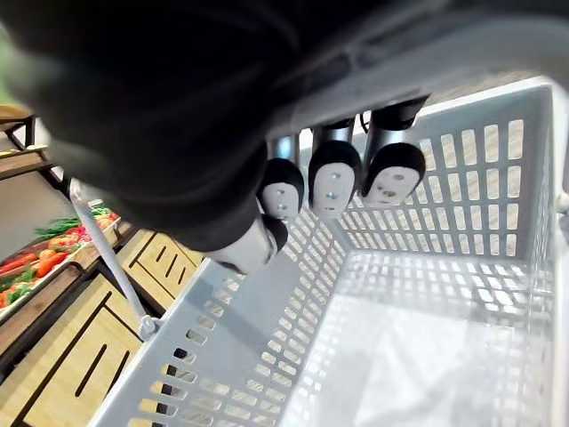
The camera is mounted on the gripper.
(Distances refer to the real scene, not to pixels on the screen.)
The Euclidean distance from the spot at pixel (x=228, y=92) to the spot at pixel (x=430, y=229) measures 281 millimetres.
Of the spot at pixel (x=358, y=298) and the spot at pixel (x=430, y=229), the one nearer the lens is the spot at pixel (x=430, y=229).
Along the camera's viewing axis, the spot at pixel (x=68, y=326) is 791 millimetres out.
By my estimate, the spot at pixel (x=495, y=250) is 260 millimetres from the camera.
